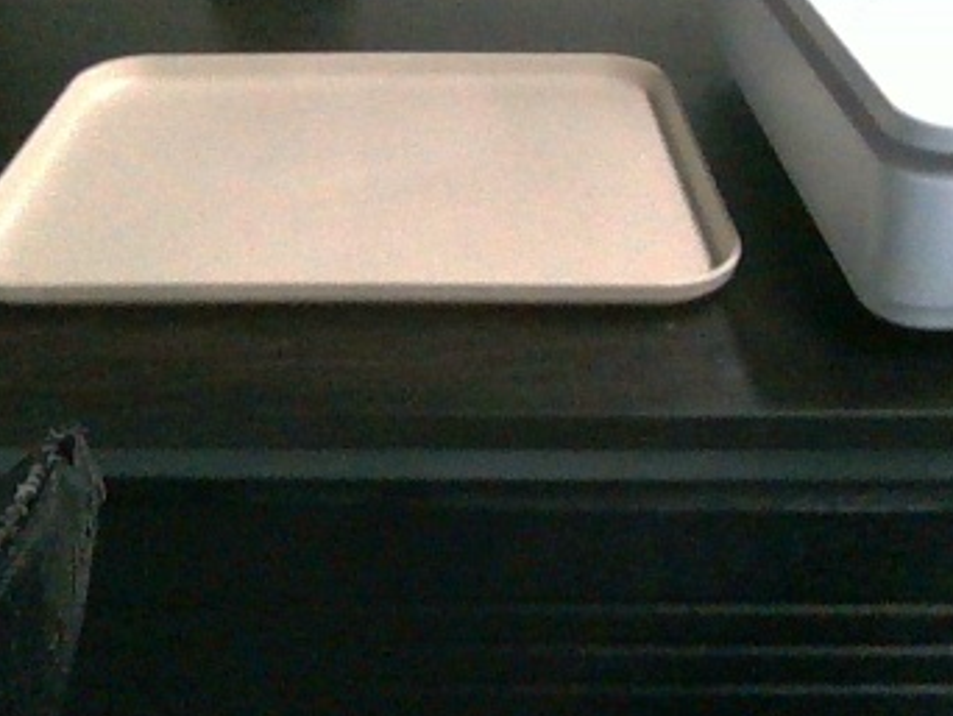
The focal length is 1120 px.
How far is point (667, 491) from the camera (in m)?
0.371
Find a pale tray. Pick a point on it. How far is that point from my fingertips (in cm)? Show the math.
Where the fingertips would meet: pixel (550, 478), depth ≈ 10.0 cm
Pale tray: pixel (185, 176), depth ≈ 50.0 cm
Forward = object depth − fingertip depth = 50.0 − 10.0 = 40.0 cm
Right of the fingertips ≈ -12.8 cm
Down from the fingertips ≈ -4.5 cm
Total distance = √(forward² + right² + down²) = √(40.0² + (-12.8)² + (-4.5)²) = 42.2 cm
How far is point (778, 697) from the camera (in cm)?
40.6
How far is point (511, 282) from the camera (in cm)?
40.3
